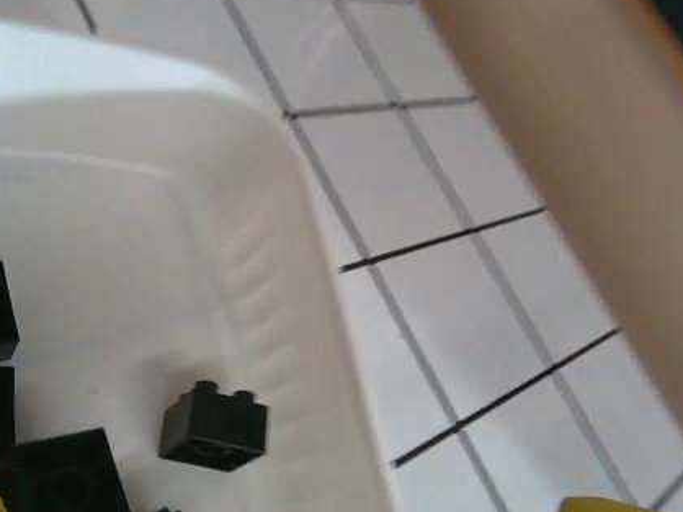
[request] how much behind the spot at <185, 429> is the spot at <484, 337>
Use inches. No need to be exact.
[reply] Roughly 7 inches.
[request] Report the point-to-point distance between the spot at <23, 215> and the white tray near <306, 323>. Use inches. No need to be exact.
[reply] Approximately 5 inches.
[request] please estimate depth for the spot at <175, 278>
Use inches. No need to be exact.
[reply] The depth is 11 inches.
[request] Taking 20 inches as the threshold, is the white tray near <306, 323> beyond it from the camera? (yes/no)
[reply] No
[request] What is the true 3D distance from the spot at <415, 188> to the spot at <522, 267> (inches)? No need to be exact.
[reply] Somewhere around 4 inches.
